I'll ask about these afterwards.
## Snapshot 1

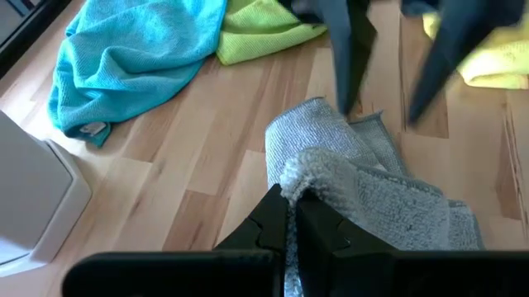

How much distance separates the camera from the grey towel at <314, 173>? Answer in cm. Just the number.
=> 9.4
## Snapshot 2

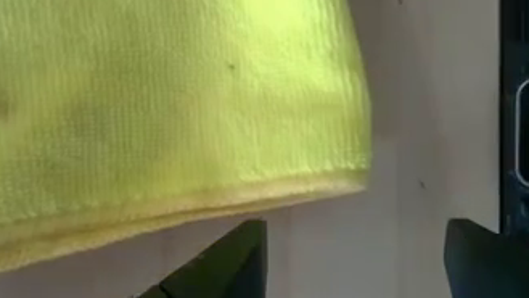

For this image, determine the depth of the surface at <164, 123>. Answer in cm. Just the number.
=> 16.2
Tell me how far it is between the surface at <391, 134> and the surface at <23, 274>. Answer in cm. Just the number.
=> 13.0
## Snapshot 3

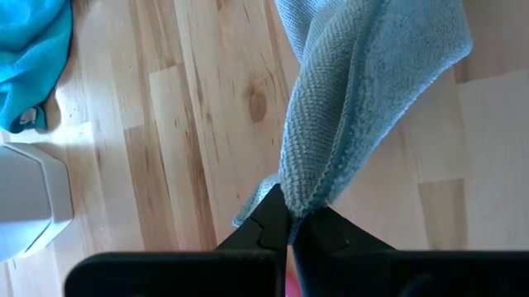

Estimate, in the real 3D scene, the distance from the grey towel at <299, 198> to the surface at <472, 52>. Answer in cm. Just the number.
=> 19.5
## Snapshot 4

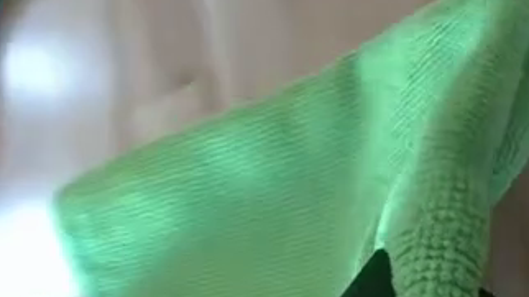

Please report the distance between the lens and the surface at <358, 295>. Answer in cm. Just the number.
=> 8.0
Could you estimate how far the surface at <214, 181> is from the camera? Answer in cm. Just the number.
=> 19.4
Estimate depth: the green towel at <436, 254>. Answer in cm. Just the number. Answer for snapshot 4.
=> 8.1
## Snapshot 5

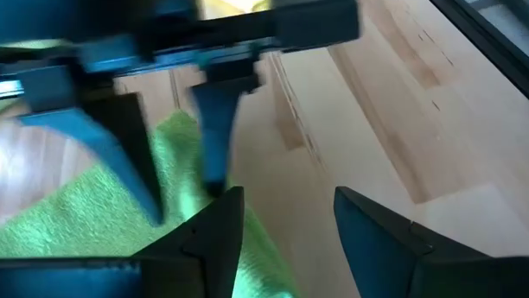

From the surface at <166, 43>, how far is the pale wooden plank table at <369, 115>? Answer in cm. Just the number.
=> 13.2
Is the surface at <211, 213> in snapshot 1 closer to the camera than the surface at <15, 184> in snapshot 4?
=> yes
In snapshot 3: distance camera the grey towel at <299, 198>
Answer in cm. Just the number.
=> 8.6
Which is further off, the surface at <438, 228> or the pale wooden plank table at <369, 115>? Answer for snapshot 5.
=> pale wooden plank table at <369, 115>
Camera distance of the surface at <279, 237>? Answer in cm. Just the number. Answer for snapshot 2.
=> 17.9
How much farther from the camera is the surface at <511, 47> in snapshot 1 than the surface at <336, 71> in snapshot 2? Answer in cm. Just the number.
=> 6.9
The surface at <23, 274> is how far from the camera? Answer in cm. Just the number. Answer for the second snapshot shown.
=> 15.6
